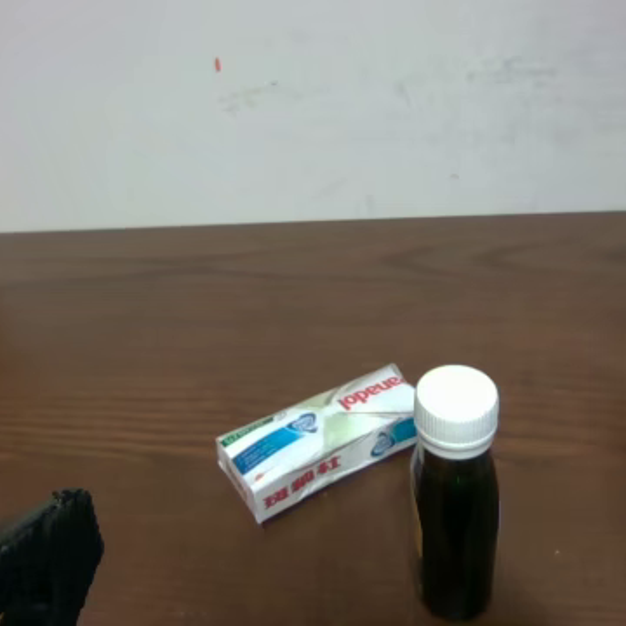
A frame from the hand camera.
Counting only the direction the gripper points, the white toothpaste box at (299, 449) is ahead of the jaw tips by 15.8 cm.
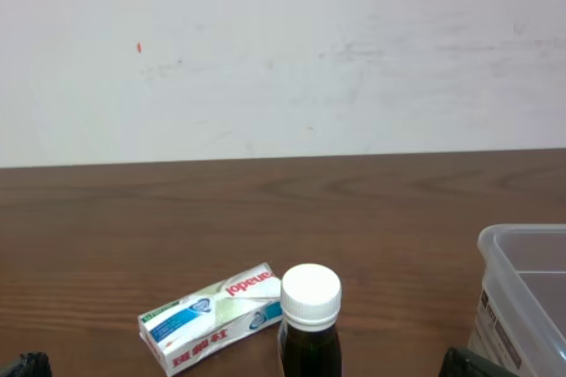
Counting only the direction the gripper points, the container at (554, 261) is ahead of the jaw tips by 14.6 cm.
